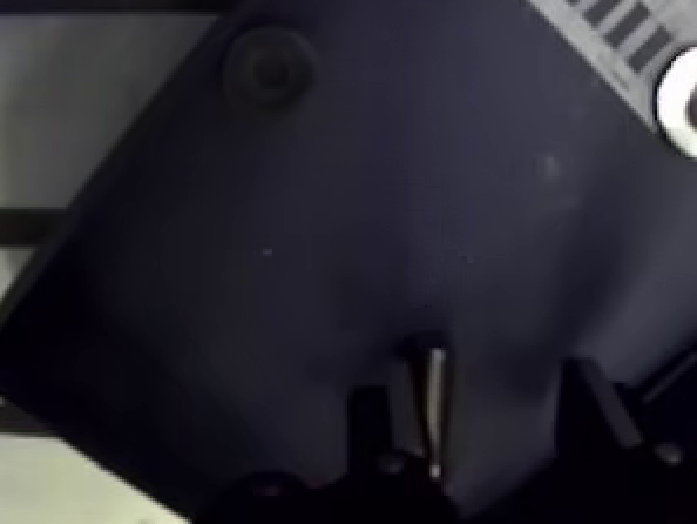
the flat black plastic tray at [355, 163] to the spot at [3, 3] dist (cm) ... 7.6
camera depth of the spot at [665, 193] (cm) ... 17.3
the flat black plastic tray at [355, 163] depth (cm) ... 16.9
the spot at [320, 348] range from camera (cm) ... 18.7
